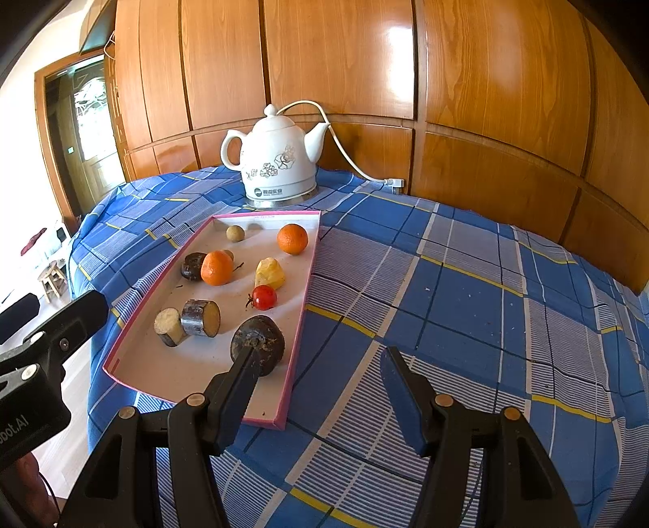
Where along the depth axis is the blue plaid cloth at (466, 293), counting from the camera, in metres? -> It's about 0.274 m away.
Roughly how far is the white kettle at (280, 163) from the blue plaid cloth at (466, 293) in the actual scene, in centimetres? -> It comes to 36.3 cm.
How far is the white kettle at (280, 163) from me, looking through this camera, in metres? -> Around 0.403 m.
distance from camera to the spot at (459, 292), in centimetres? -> Roughly 27.4 cm.
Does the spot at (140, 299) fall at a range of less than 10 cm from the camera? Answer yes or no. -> No.
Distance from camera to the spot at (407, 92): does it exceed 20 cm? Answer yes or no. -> Yes.
